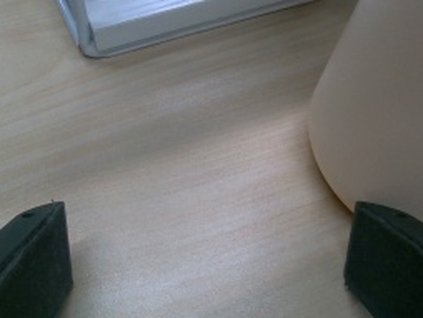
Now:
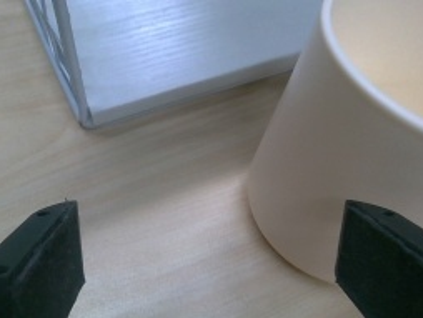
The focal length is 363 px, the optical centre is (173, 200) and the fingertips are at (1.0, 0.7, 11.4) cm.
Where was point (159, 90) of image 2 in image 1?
[181, 4]
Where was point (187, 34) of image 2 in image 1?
out of view
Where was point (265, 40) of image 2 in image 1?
out of view
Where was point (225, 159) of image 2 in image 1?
[273, 95]
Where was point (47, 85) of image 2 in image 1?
[43, 9]
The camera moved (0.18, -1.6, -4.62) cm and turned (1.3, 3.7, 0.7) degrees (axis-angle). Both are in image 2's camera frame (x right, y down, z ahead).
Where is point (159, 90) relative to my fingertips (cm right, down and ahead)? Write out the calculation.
In image 1: (181, 4)
Lens distortion: small
With the camera's turn undone = (181, 4) rotated by (-1.3, -3.7, -0.7) degrees = (155, 14)
Disparity in y = 14 - 90 = -76 px
Pixels from centre = 14 - 200 = -186 px
Depth = (focal length * move down - pixels from centre * move ahead) / disparity = (363 * (-1.6) - (-186) * (-4.62)) / (-76) = (-580.8 - 859.32) / (-76) = -1440.12 / (-76) = 18.9 cm
Right of the camera = (x - centre x) * depth / focal length = (159 - 173) * 18.9 / 363 = -0.7 cm
Down from the camera = (y - centre y) * depth / focal length = (90 - 200) * 18.9 / 363 = -5.7 cm
Offset = (right, down, depth) - fingertips = (-0.7, -5.7, 18.9) - (1.0, 0.7, 11.4) = (-1.7, -6.4, 7.5) cm
Would closing now pinch that exact spot? no
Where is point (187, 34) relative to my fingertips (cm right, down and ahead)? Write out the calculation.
In image 1: out of view, so can't triangulate
Depth ≈ 21.3 cm
Right of the camera = (x - centre x) * depth / focal length = (187 - 173) * 21.3 / 363 = 0.8 cm
Down from the camera = (y - centre y) * depth / focal length = (34 - 200) * 21.3 / 363 = -9.7 cm
Offset = (right, down, depth) - fingertips = (0.8, -9.7, 21.3) - (1.0, 0.7, 11.4) = (-0.2, -10.4, 9.9) cm
Would closing now pinch that exact spot? no
